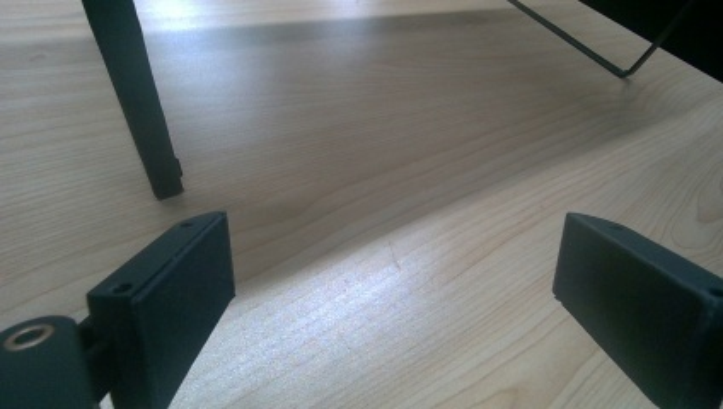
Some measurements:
depth of pixel x=147, y=167
I need it in inches.
Answer: 5.8 inches
Checking: how far is pixel x=507, y=120 from my camera right now, in inches?
Answer: 10.4 inches
How far back from the lens is pixel x=614, y=161, in inches?
Answer: 10.1 inches
Compare the depth of pixel x=539, y=51 and pixel x=553, y=309. Which is farther?
Answer: pixel x=539, y=51
For the log: distance between pixel x=539, y=51 and pixel x=553, y=309, in inches?
Answer: 11.2 inches
Could you estimate how far pixel x=541, y=186 is from the camera, in inches?
Answer: 8.8 inches
